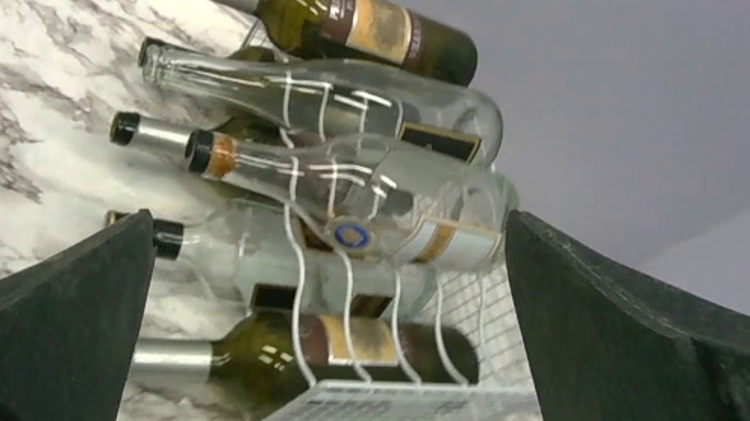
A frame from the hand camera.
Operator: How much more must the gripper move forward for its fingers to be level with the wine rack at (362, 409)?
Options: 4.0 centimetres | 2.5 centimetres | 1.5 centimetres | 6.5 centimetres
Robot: 4.0 centimetres
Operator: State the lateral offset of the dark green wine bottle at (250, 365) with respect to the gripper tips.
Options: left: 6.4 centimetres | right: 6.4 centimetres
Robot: left: 6.4 centimetres
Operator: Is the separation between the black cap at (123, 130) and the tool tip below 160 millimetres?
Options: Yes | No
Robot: No
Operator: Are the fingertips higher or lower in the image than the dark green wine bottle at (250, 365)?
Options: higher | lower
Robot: higher
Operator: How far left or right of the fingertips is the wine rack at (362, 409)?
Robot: right: 1.3 centimetres
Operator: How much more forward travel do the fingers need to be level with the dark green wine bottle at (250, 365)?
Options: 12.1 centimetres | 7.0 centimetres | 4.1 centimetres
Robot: 7.0 centimetres
